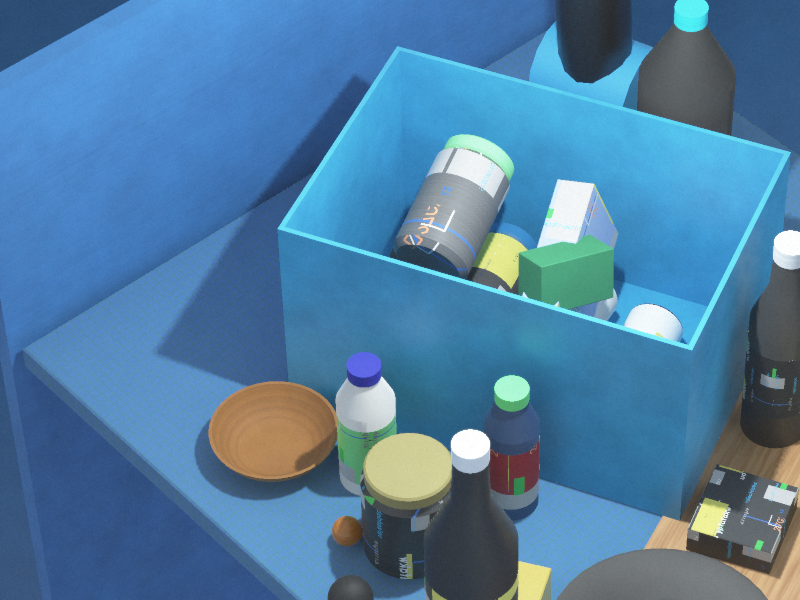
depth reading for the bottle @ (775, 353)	2.6m
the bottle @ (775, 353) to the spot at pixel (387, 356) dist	0.3m
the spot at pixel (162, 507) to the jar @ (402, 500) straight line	0.6m
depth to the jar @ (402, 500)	2.5m
